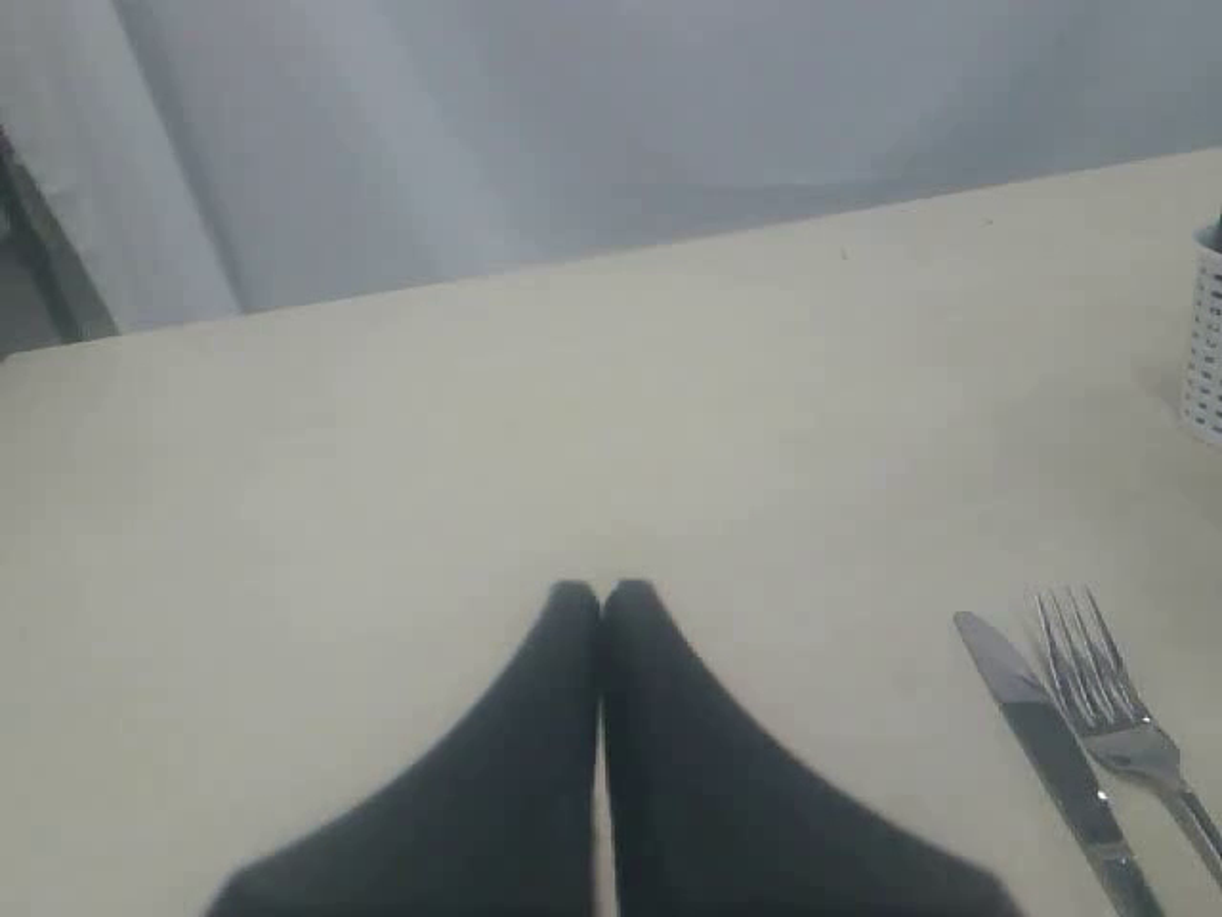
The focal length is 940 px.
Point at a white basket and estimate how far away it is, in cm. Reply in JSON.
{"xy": [1203, 377], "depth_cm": 40.5}
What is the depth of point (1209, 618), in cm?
33.5
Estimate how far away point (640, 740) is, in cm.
8.0
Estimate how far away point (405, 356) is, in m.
0.588
